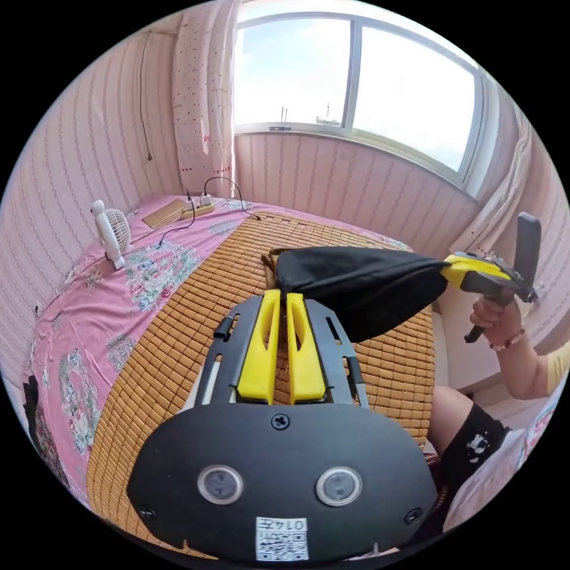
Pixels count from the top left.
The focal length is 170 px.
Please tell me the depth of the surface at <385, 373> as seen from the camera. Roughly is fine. 33 cm from the camera.
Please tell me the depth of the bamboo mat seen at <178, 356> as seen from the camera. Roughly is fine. 34 cm from the camera.
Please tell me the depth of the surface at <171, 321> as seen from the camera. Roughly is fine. 39 cm from the camera.
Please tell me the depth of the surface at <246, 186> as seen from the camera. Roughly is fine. 122 cm from the camera.
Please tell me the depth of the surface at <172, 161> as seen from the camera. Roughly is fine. 96 cm from the camera.
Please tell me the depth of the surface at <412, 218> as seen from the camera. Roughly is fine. 94 cm from the camera.
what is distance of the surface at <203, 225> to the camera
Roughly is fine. It's 67 cm away.
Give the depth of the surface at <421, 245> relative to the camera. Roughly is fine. Around 105 cm.
